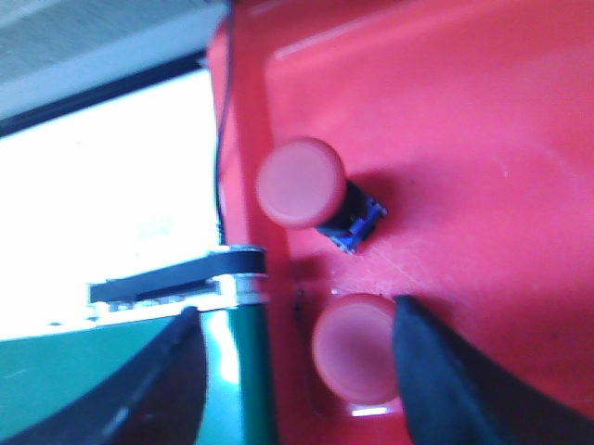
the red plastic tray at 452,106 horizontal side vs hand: right
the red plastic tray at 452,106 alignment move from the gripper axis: 0.08 m to the right, 0.04 m up
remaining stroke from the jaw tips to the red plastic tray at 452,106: 0.15 m
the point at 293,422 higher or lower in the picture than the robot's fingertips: lower
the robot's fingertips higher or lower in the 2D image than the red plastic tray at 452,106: lower
